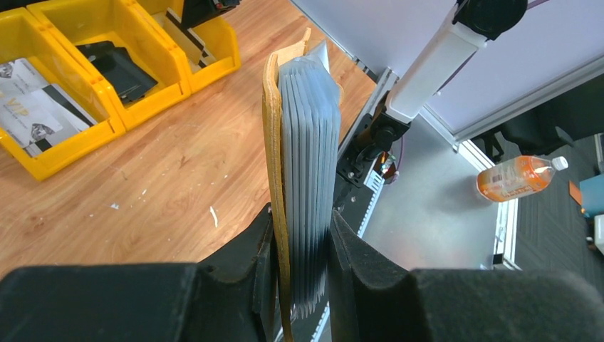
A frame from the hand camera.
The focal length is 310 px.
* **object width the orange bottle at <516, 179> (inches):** 4.2
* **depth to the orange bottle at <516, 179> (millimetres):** 778
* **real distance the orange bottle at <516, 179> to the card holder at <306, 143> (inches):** 34.3
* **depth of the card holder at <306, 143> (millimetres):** 89
